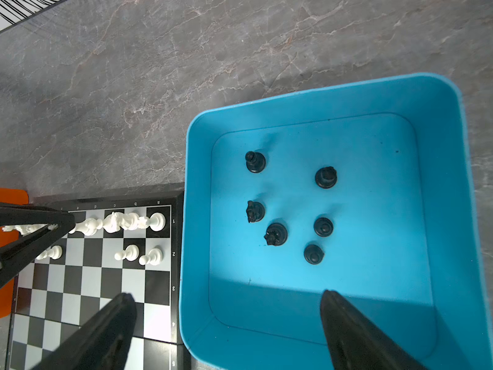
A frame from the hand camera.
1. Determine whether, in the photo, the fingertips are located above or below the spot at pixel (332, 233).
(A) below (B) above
A
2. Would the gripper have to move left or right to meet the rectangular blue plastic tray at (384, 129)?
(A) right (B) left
A
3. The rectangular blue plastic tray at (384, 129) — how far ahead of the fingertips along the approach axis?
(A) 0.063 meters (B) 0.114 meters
B
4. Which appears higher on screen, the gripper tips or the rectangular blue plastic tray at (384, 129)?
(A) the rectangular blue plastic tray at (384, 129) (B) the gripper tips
A
